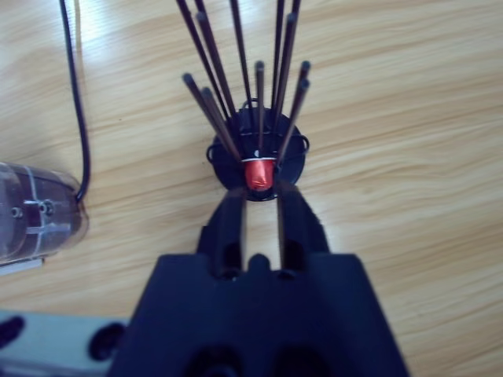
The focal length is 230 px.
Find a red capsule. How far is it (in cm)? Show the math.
Position in the image: (259, 170)
Edge pixels: (245, 175), (273, 175)
Span in pixels = 273 - 245 = 28 px
Physical span ≈ 2.7 cm
Distance = focal length · physical span / span in pixels = 230 · 2.7 / 28 = 22.2 cm
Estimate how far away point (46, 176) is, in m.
0.242
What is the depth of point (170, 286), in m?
0.052
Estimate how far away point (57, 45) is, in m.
0.289
